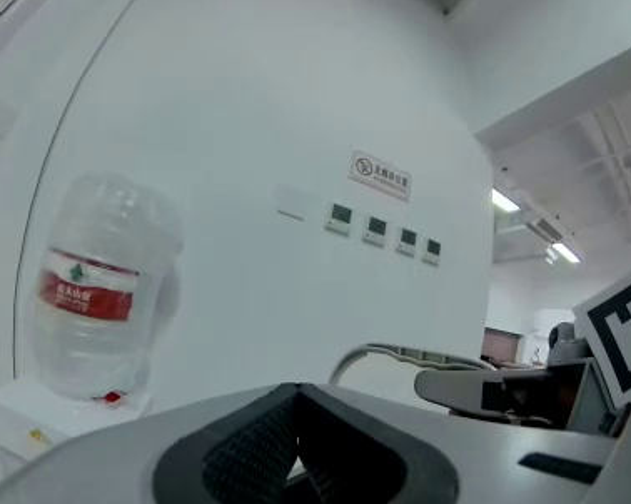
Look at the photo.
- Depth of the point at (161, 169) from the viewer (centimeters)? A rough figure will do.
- 51 centimeters
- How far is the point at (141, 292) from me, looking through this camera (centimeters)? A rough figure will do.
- 36 centimeters
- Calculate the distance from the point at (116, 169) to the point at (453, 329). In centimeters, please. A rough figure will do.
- 105 centimeters
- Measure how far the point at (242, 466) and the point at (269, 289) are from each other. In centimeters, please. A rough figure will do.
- 52 centimeters
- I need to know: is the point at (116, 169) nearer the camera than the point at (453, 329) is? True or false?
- true
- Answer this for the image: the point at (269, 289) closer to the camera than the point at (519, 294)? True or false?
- true
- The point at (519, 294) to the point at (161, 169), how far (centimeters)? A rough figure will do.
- 504 centimeters
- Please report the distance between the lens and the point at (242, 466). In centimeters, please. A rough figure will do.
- 6 centimeters
